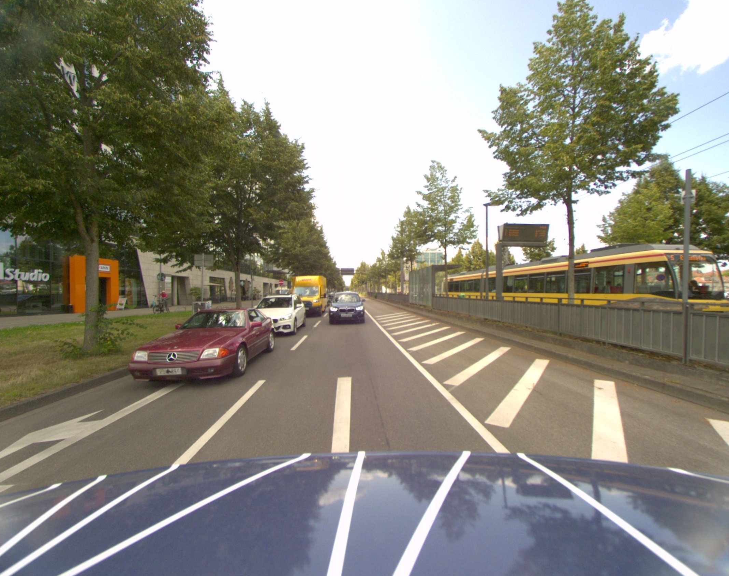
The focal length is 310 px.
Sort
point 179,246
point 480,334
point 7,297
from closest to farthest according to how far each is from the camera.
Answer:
point 480,334
point 179,246
point 7,297

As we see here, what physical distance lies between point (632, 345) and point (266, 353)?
783cm

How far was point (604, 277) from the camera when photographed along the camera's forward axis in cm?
1682

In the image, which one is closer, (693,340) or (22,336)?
(693,340)

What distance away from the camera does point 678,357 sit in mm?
4858

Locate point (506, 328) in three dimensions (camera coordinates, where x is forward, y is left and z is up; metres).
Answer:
(10.01, -4.58, -1.33)

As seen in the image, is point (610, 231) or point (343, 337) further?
point (610, 231)

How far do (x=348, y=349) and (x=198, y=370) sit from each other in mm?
4796

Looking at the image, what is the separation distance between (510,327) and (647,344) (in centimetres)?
492

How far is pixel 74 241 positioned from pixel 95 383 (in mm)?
3958

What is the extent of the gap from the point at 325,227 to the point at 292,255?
5274 mm

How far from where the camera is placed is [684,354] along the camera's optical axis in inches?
188

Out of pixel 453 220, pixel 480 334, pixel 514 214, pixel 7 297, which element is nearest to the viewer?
pixel 514 214

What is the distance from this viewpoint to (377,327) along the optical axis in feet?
47.6

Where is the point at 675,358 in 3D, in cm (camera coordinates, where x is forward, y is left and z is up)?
(487, -488, -112)

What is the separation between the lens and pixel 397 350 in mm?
8800

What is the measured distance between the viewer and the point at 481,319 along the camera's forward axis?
39.3 feet

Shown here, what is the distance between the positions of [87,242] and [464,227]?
15129 mm

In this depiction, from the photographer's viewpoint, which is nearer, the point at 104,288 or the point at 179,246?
the point at 179,246

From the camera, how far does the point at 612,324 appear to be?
6.06 metres

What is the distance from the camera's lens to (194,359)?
17.2ft

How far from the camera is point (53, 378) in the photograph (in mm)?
5950

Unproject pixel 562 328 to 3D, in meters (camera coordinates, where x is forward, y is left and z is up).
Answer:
(7.48, -4.77, -0.98)
